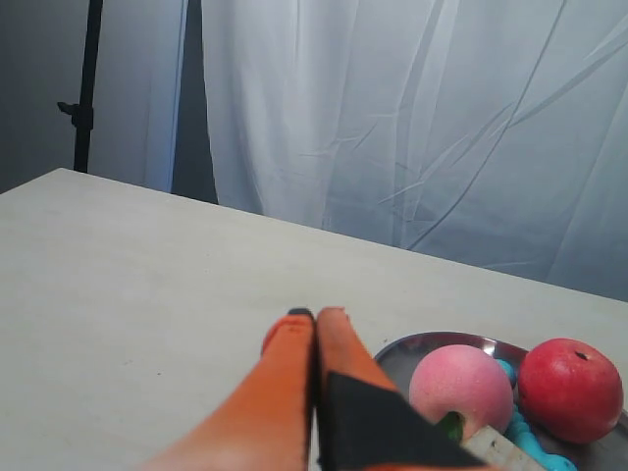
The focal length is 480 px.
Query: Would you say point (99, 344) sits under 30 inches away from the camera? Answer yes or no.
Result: yes
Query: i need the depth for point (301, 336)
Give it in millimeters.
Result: 98 millimeters
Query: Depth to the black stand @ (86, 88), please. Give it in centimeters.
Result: 78 centimeters
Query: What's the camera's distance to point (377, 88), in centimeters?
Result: 77 centimeters
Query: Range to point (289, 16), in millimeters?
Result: 753 millimeters
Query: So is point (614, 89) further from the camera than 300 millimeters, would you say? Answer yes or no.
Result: yes
